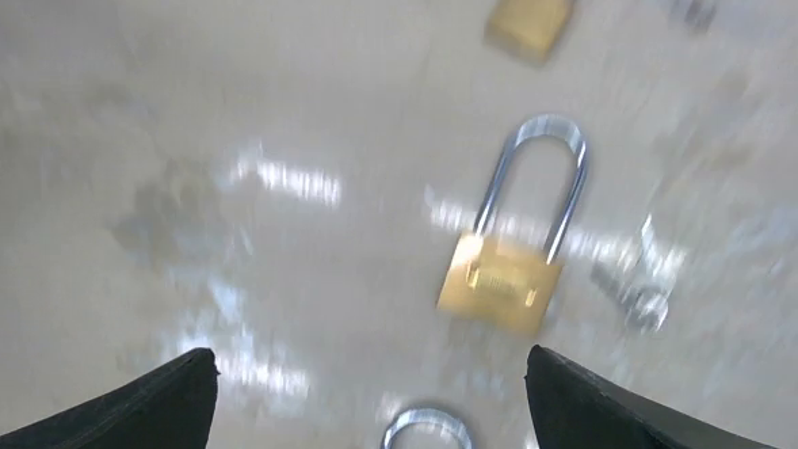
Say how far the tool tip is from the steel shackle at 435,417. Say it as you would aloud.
one hundred seventy-two millimetres

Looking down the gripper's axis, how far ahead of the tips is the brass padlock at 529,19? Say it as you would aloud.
two hundred nine millimetres

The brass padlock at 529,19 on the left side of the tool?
no

